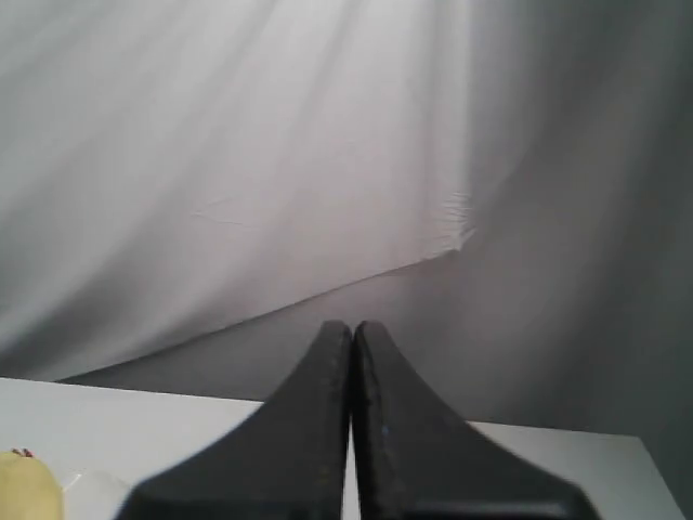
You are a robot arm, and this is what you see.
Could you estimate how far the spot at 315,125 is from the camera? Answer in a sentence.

Measured from the camera, the spot at 315,125 is 36 inches away.

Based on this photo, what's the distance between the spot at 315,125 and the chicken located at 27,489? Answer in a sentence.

The vector from the spot at 315,125 to the chicken located at 27,489 has a length of 25 inches.

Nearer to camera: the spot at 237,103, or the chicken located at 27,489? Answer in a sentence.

When the spot at 237,103 and the chicken located at 27,489 are compared by distance to the camera, the closer is the chicken located at 27,489.

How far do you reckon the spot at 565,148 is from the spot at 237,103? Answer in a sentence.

The actual distance between the spot at 565,148 and the spot at 237,103 is close to 22 inches.

